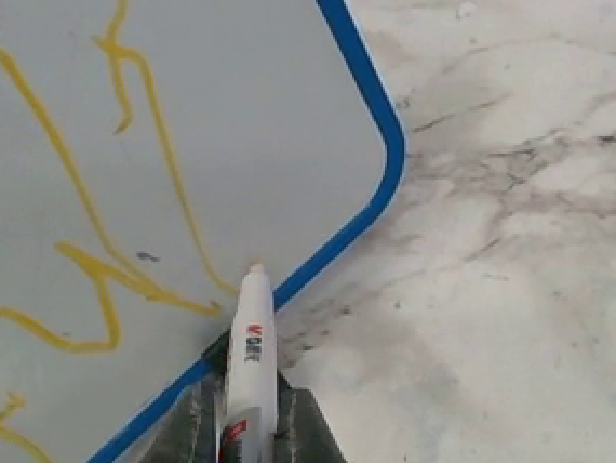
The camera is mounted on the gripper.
* **lens-to-point 599,89 distance:** 10.5 inches
* **Euclidean distance point 70,312 to point 385,31:** 5.9 inches
* **Distance (point 537,323, point 72,128):** 5.4 inches
* **range to point 537,323:** 9.4 inches
* **point 496,202 → point 599,89 length:** 2.0 inches
* **distant one of point 496,202, point 70,312:** point 496,202
